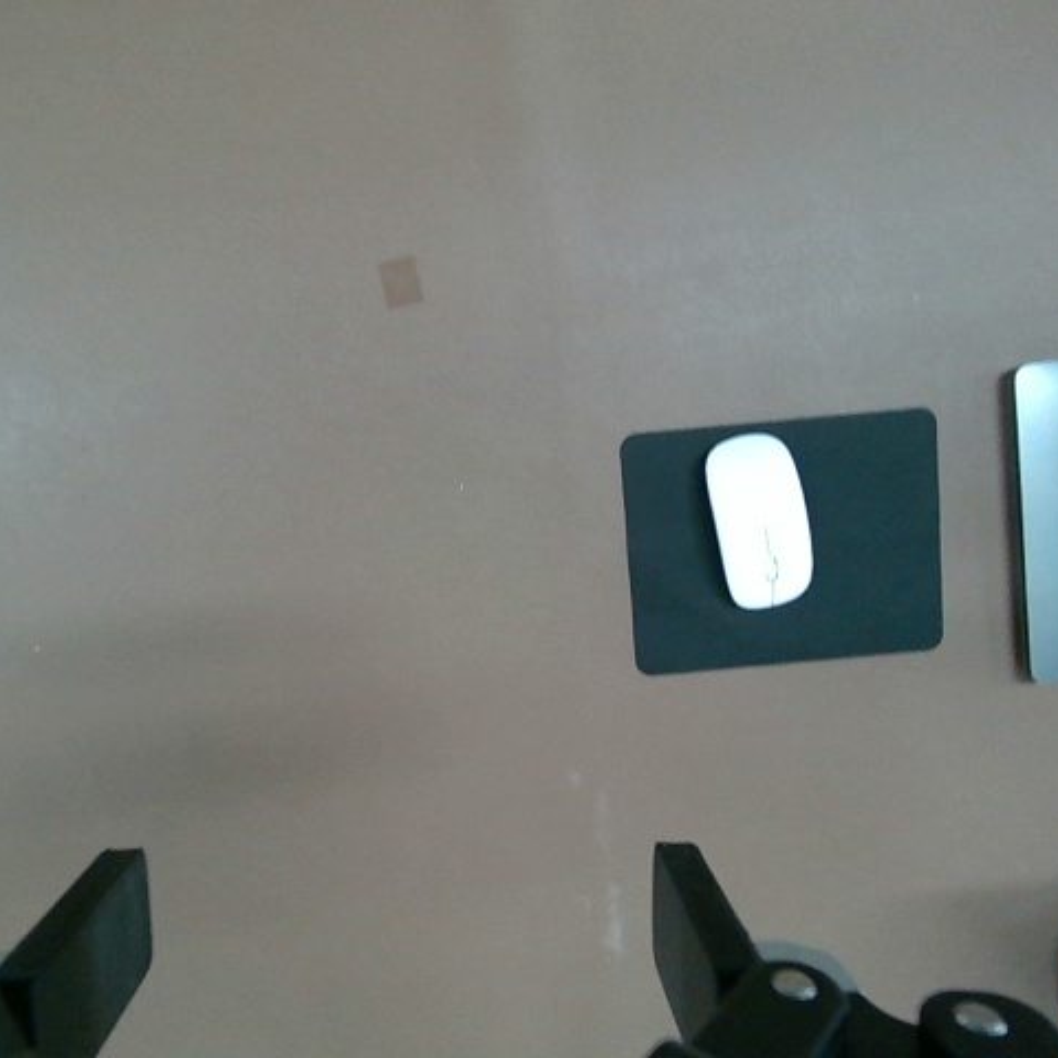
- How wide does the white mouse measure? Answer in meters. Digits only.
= 0.058
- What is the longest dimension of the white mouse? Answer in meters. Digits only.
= 0.112
